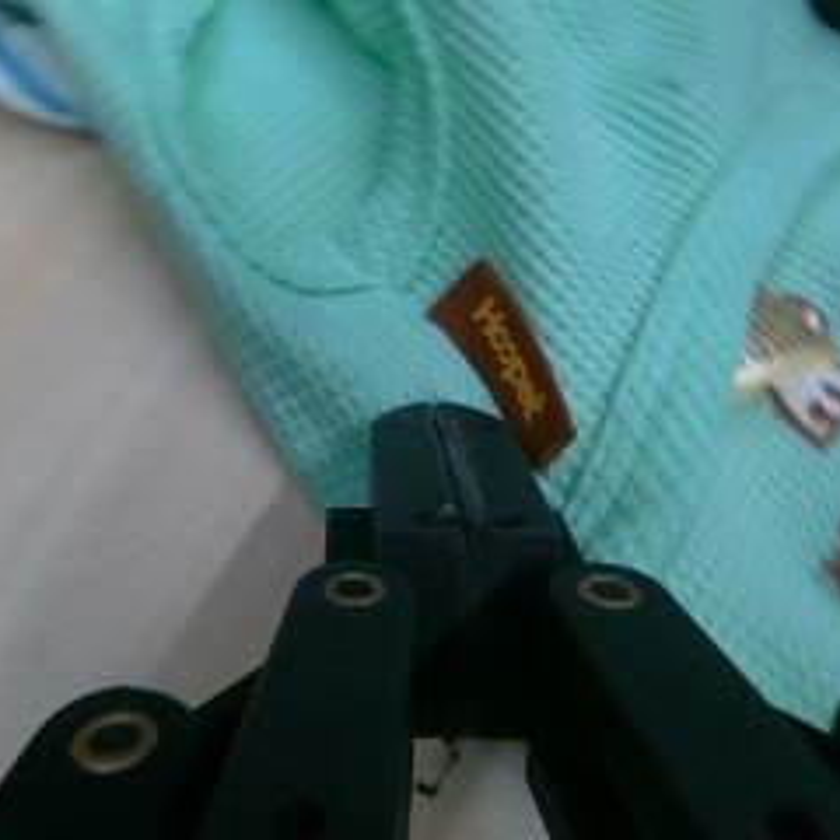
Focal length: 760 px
Operator: If you stood beside the camera facing the same way as the lens, which side is the cloth near (691, 155) on, right or left?
Robot: right
Operator: If an object at the centre and the cloth near (691, 155) were listed from left to right, would the cloth near (691, 155) be listed after or before the centre object?
Robot: after
